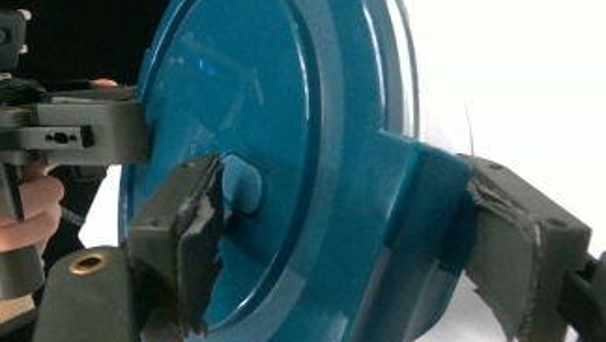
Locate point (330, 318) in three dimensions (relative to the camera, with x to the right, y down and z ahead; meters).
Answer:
(0.005, 0.027, 0.075)

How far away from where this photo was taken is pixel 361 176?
7.2cm

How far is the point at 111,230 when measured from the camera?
0.364 m

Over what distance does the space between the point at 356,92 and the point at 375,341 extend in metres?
0.046

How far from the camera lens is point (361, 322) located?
7.2cm

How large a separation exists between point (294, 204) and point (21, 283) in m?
0.244

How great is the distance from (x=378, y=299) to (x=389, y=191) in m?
0.020

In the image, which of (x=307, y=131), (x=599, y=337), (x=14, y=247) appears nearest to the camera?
(x=599, y=337)

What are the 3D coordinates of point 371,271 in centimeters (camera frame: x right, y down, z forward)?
(1.2, 1.7, 6.9)

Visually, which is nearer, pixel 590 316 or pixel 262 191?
pixel 590 316

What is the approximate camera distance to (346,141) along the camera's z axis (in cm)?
7.7

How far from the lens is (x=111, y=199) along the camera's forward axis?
1.265 ft

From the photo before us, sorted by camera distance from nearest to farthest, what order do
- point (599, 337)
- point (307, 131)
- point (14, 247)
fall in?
point (599, 337) < point (307, 131) < point (14, 247)

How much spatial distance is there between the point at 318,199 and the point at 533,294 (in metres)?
0.040

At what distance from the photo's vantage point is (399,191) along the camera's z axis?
0.215 feet

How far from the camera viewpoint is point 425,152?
2.50 inches

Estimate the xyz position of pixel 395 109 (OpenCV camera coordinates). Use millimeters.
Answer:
(16, -11, 70)

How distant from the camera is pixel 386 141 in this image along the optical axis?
0.225 ft

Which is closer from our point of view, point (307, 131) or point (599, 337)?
point (599, 337)

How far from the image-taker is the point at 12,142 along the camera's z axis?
17.0cm

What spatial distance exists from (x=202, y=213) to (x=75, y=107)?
0.127 metres
